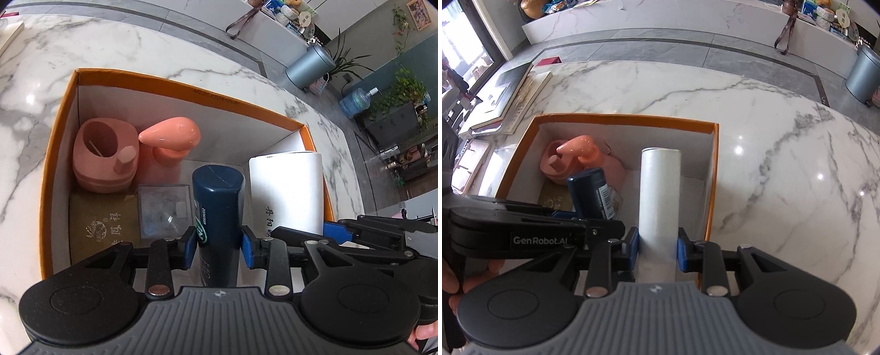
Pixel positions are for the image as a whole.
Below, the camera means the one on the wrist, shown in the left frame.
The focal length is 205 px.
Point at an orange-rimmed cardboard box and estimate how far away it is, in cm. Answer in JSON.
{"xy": [189, 92], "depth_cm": 12.7}
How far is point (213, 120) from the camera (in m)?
0.16
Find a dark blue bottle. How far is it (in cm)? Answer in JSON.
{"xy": [219, 207], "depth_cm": 10.3}
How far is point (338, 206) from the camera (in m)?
0.41
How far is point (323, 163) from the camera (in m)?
0.42
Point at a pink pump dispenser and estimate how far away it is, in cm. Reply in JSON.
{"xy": [170, 134], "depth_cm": 11.6}
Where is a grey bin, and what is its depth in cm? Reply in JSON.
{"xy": [309, 65], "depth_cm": 131.9}
